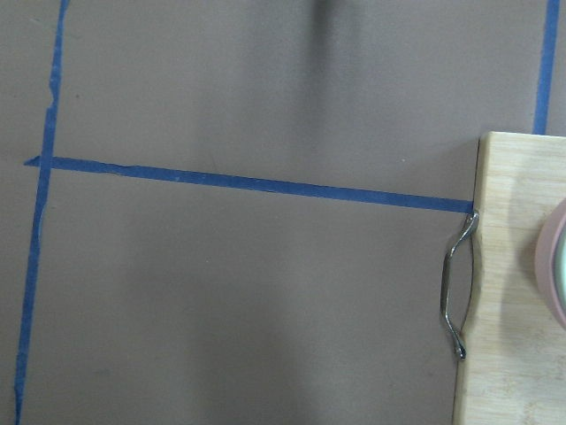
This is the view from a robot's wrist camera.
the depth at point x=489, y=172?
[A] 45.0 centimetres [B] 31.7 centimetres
B
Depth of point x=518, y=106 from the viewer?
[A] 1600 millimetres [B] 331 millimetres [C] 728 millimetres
B
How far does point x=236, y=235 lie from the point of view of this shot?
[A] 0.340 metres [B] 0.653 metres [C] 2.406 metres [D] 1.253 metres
A
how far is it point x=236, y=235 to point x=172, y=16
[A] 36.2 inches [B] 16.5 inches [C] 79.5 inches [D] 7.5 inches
D
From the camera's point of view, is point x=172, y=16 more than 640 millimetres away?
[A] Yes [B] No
B
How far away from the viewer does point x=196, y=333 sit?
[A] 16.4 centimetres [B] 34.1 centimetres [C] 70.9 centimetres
B
